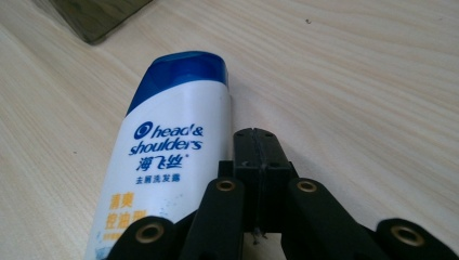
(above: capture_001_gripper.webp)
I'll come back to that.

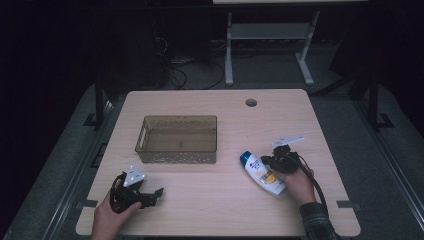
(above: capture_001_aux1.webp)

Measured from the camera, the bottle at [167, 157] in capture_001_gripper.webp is 9.6 cm away.
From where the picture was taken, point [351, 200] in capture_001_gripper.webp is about 11.5 cm away.
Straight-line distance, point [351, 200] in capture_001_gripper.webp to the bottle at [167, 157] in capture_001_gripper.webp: 9.1 cm.
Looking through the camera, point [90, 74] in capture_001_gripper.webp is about 17.1 cm away.
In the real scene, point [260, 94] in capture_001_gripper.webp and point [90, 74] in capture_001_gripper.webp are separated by 12.4 cm, point to point.
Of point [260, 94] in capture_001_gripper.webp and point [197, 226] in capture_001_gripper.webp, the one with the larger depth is point [260, 94] in capture_001_gripper.webp.
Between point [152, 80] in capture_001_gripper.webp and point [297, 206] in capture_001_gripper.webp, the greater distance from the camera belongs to point [152, 80] in capture_001_gripper.webp.
